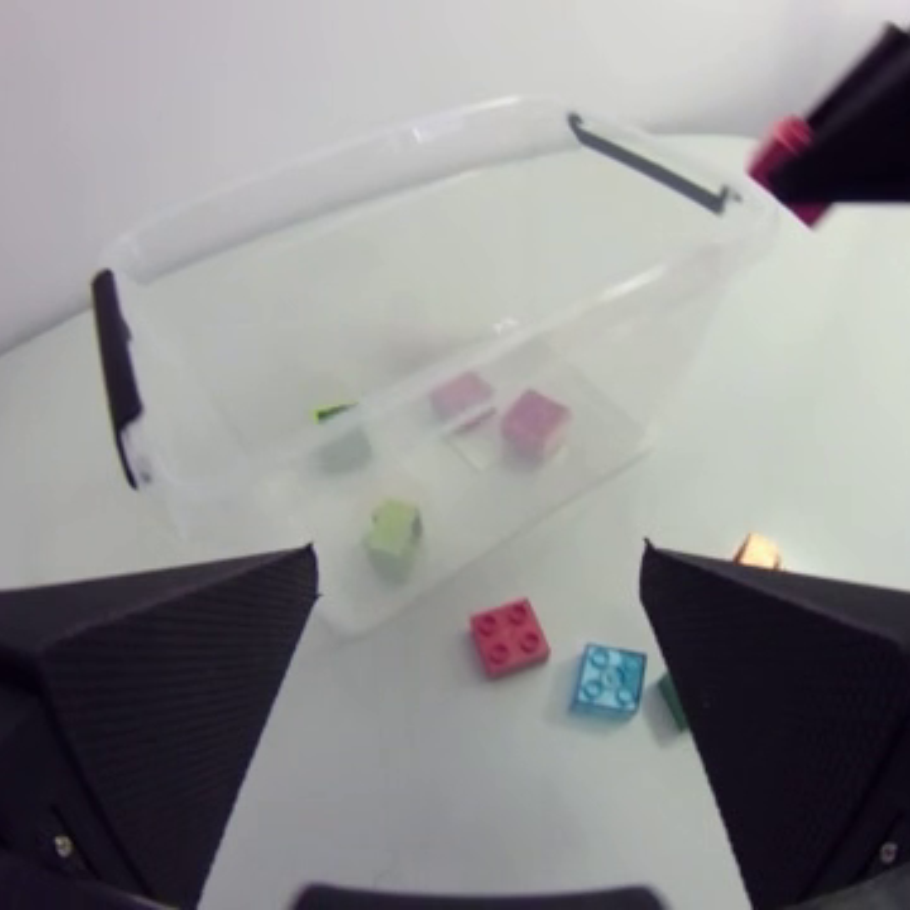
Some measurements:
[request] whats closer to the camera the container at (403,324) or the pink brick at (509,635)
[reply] the pink brick
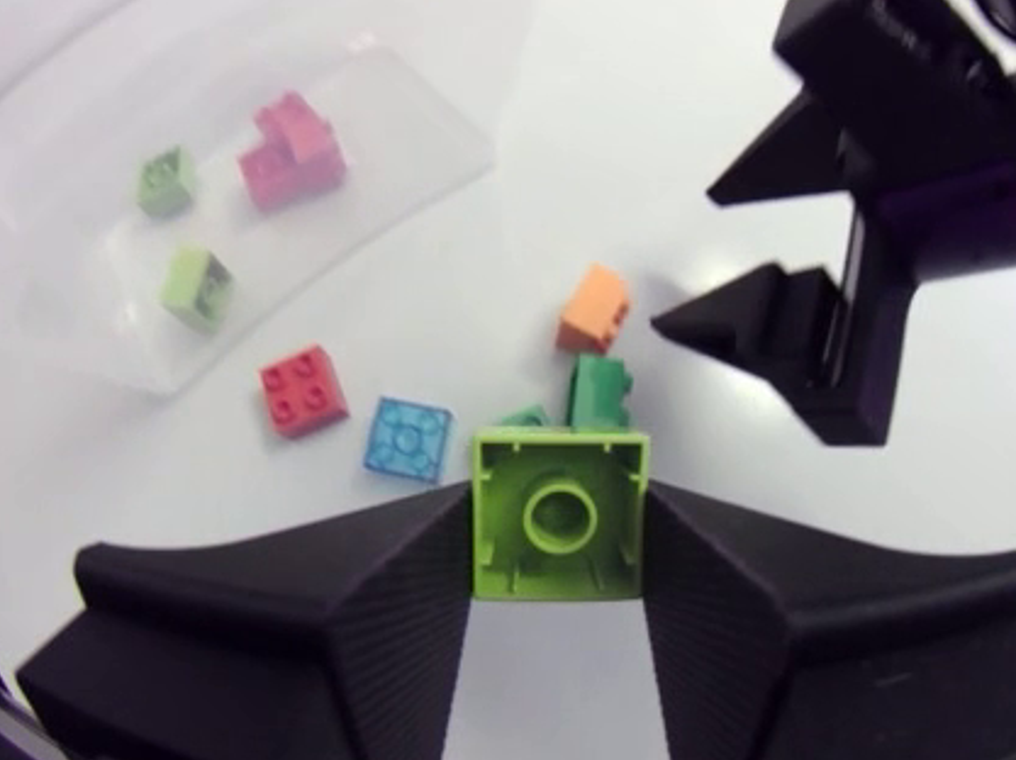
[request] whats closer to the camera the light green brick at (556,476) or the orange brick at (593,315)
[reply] the light green brick
